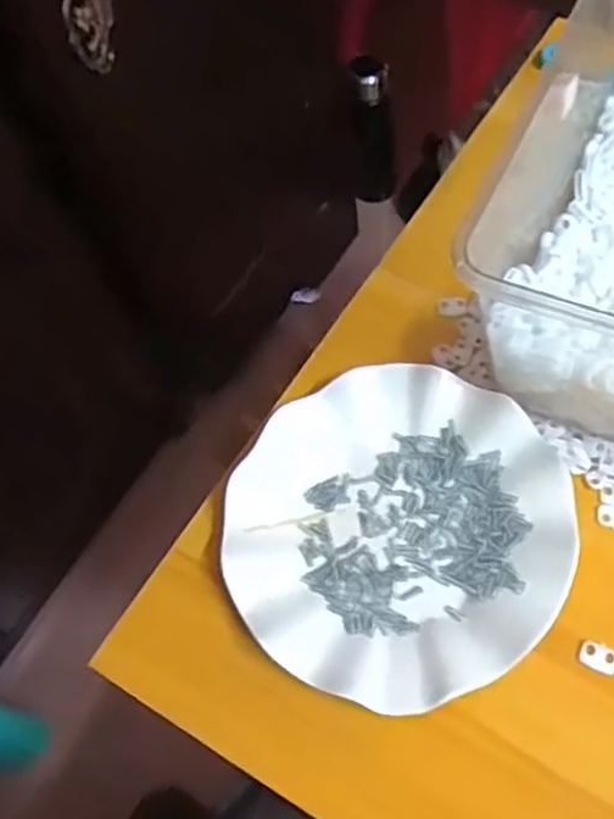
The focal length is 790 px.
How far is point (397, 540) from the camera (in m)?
0.42
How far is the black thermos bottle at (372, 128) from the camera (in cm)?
112.2
